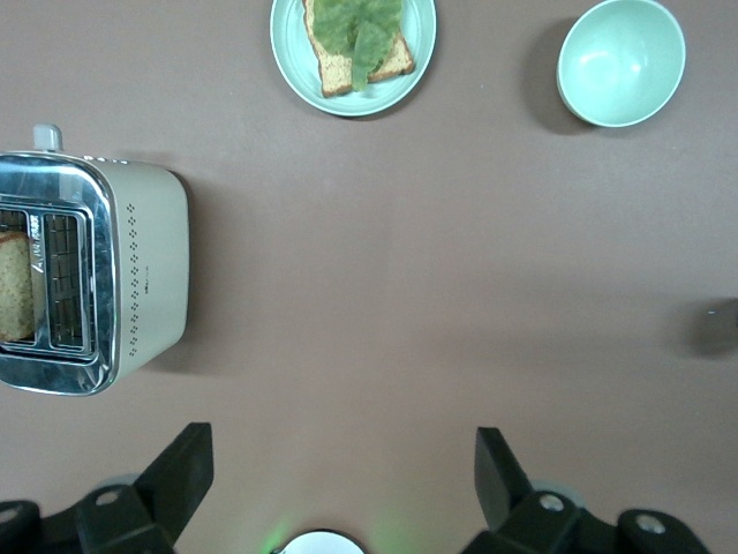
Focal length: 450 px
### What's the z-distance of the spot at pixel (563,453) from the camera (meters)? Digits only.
0.638

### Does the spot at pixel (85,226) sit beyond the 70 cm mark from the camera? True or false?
false

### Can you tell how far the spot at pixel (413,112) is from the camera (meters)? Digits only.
0.565

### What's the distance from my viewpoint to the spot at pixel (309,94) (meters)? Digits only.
0.552

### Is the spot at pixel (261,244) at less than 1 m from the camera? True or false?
true

